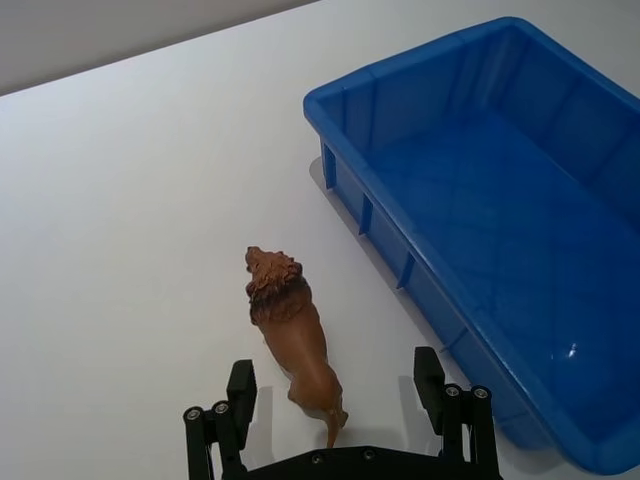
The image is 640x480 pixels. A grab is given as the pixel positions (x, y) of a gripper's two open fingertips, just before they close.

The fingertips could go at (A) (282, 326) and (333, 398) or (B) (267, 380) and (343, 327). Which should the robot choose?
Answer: B

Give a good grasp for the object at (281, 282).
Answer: [[244, 359], [341, 301]]

